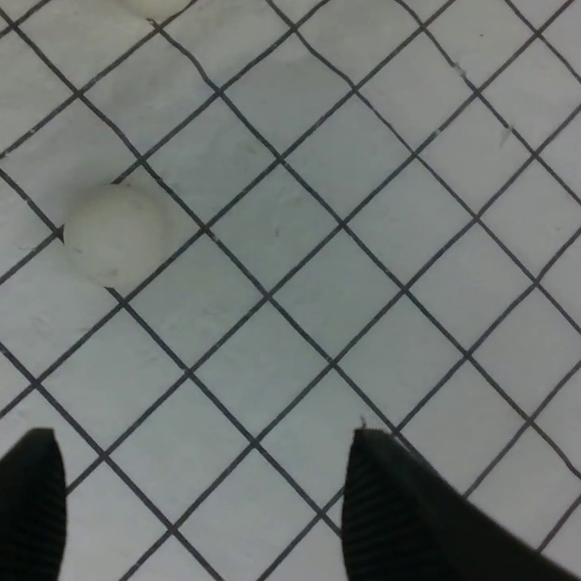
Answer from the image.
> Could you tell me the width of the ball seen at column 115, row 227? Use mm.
37
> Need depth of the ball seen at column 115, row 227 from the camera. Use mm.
265
